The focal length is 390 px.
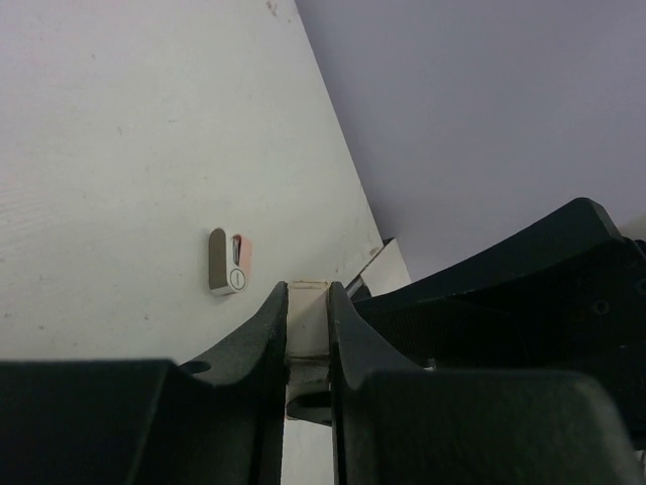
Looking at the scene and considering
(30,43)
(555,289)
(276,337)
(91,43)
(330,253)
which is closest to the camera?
(276,337)

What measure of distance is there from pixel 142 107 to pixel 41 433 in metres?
0.390

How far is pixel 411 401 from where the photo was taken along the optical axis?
0.107 ft

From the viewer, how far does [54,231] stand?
27.1 cm

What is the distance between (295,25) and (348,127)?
200mm

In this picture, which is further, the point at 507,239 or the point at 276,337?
the point at 507,239

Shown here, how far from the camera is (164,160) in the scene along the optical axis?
368 mm

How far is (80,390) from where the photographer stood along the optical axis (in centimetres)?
3.1

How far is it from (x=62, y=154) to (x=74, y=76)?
0.071m

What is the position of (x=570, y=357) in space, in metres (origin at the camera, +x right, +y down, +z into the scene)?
(0.079, 0.037, 0.128)

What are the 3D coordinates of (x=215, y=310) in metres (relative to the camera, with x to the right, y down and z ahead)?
(-0.109, 0.062, 0.377)

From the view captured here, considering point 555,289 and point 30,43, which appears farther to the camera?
point 30,43

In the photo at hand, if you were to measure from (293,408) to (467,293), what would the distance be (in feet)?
0.252

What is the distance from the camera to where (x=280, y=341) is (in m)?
0.101

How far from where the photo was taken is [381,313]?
0.491 feet

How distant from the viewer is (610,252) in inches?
5.01

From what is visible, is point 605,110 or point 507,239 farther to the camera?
point 605,110

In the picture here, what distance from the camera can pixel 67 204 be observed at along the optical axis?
0.929 feet

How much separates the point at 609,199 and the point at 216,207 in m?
0.611

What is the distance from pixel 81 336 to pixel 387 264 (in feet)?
1.808

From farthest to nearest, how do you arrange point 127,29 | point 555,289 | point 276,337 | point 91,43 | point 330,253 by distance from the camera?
point 330,253
point 127,29
point 91,43
point 555,289
point 276,337

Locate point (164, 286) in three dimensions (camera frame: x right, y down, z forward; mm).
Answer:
(-141, 35, 335)

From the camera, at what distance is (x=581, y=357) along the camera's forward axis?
12.5cm
